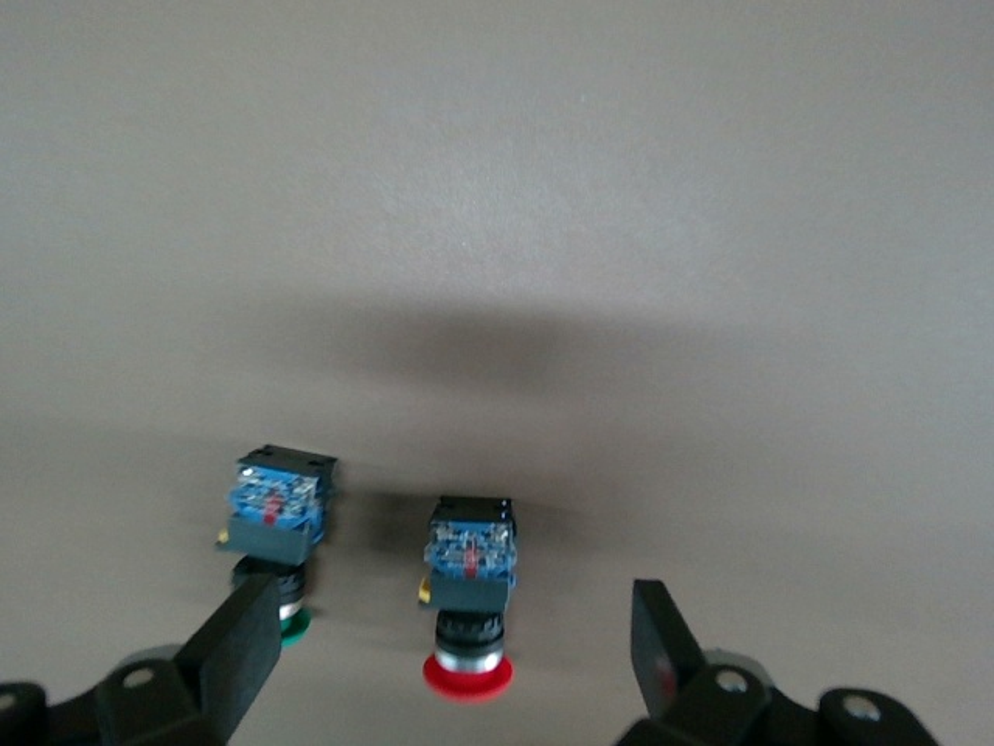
Prompt: If the red button at (468, 600) slid into the green button at (278, 536), which way would the green button at (278, 536) get knocked from the camera's view, left or right?
(A) left
(B) right
Response: (A) left

Prompt: If the green button at (278, 536) had been mistakenly moved to exactly where the red button at (468, 600) is, which way would it need to go back in the image, left or right?
(A) left
(B) right
Response: (A) left

